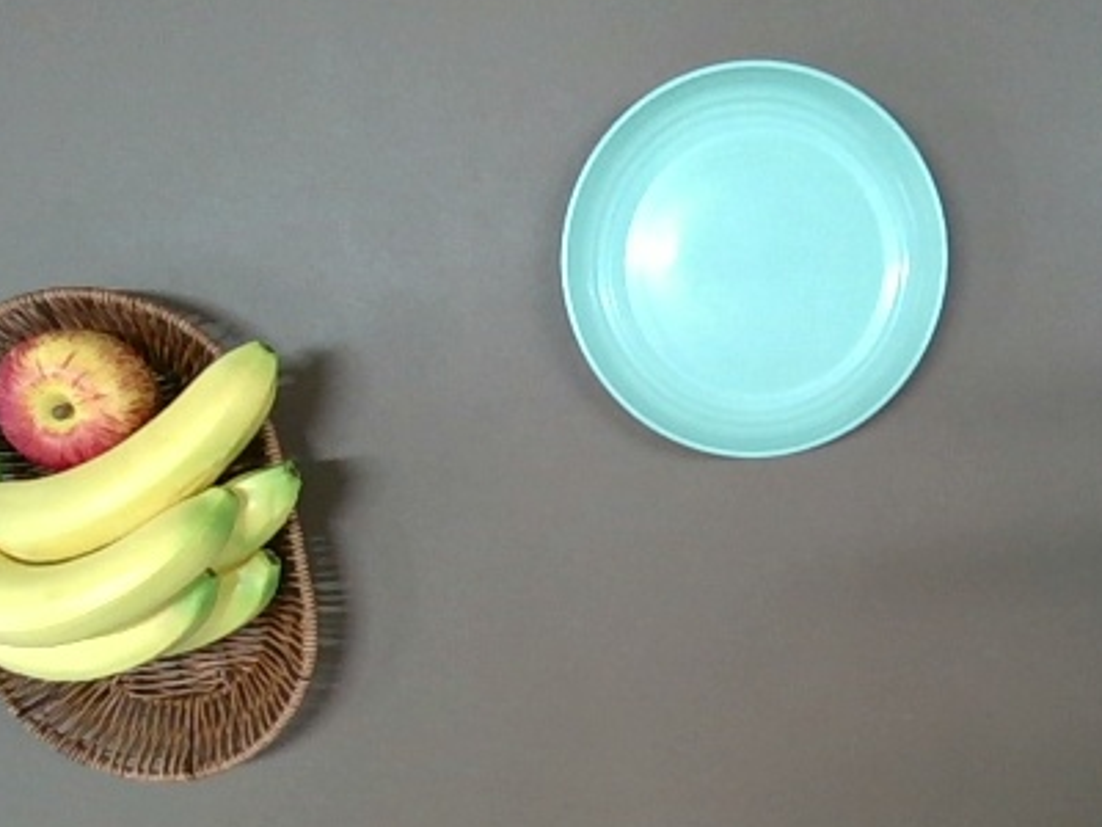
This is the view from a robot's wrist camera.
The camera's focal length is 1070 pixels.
> Tell me whether the brown wicker basket seen at column 194, row 715 is left or right of the plate seen at column 750, row 260 in the image.
left
> Estimate the width of the plate seen at column 750, row 260: is it below 400 millimetres?
Yes.
> The plate seen at column 750, row 260 stays where it is. Does the brown wicker basket seen at column 194, row 715 need to move up or down in the image to get there?
up
